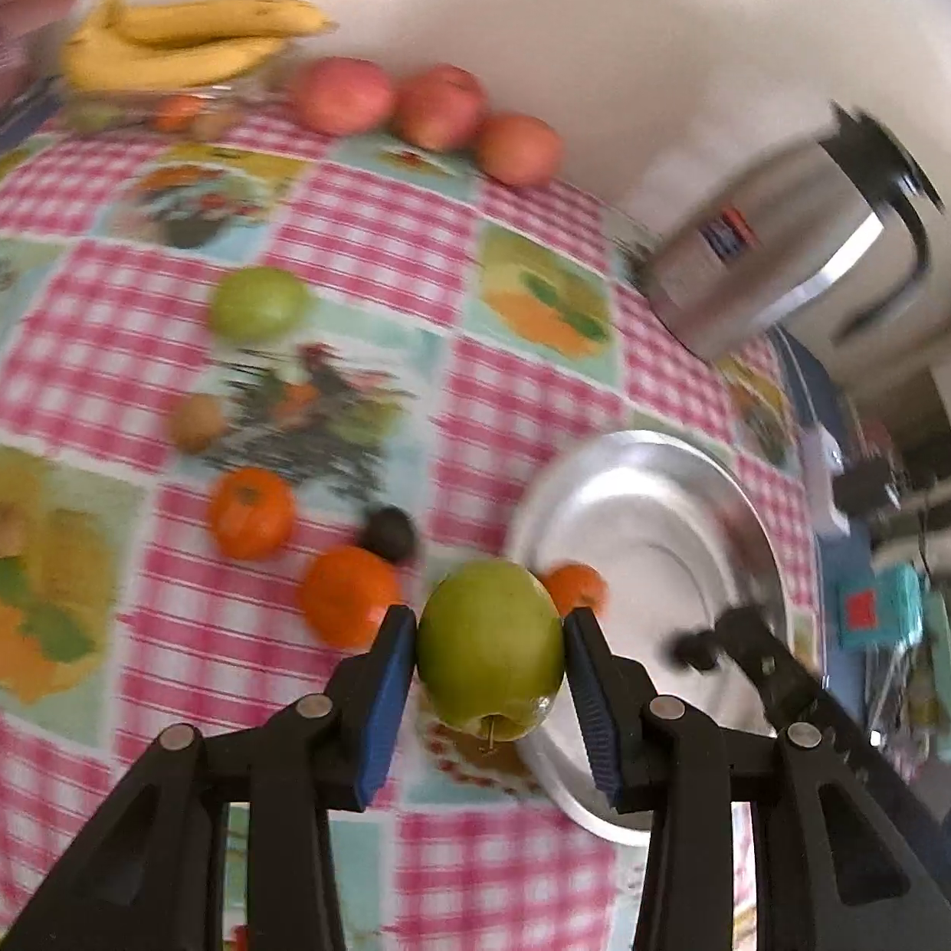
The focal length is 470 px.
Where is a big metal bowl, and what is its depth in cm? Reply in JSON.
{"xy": [648, 509], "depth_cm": 28.4}
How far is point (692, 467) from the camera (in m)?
0.28
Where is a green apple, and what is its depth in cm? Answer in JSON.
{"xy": [490, 651], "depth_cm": 9.7}
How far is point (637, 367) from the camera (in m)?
0.33
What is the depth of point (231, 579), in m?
0.17
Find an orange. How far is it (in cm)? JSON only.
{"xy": [345, 592], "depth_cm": 16.4}
